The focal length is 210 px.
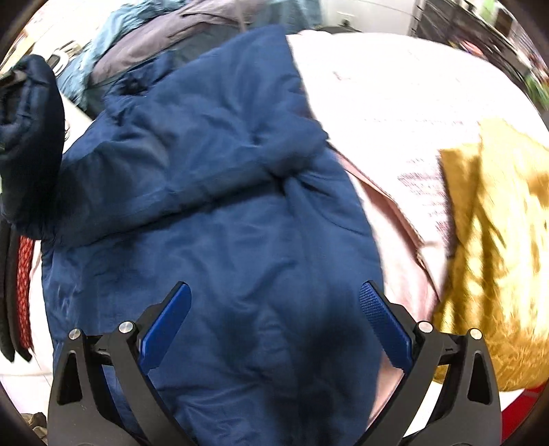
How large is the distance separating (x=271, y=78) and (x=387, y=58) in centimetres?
22.4

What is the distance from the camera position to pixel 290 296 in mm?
162

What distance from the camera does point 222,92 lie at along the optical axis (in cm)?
20.0

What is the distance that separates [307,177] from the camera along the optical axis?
0.573 feet

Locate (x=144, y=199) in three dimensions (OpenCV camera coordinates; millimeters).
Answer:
(-138, -25, 196)

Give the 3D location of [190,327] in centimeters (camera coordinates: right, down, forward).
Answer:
(-7.7, 9.6, 16.9)

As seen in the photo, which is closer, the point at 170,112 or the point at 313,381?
the point at 313,381

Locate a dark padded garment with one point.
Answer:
[30, 137]

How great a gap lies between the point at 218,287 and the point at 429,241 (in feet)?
0.61

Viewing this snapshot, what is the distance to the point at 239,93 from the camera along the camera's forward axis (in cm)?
19.7

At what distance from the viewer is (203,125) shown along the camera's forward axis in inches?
8.13

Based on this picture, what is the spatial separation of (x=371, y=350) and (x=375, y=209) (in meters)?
0.12

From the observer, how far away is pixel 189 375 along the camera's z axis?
5.97 inches

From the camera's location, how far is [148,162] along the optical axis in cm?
22.3

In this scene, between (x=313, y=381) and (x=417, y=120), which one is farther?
(x=417, y=120)

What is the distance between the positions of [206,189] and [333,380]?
196 mm

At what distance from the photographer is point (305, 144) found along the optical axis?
0.522 ft
